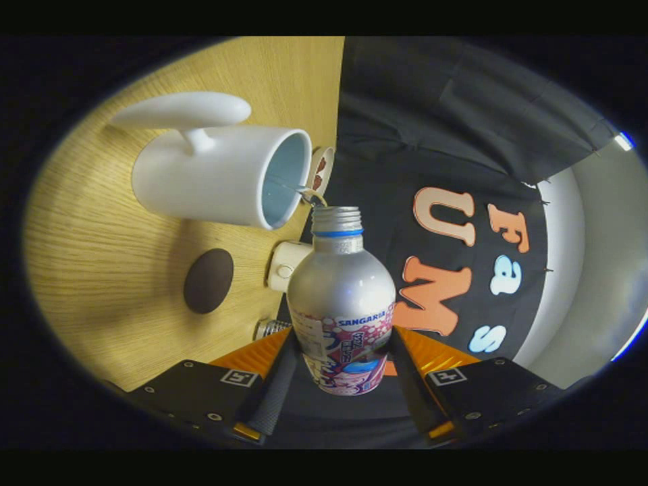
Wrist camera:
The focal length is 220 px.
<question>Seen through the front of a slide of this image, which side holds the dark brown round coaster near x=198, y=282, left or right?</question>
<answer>Left.</answer>
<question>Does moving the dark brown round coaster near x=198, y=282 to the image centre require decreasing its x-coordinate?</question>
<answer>No.</answer>
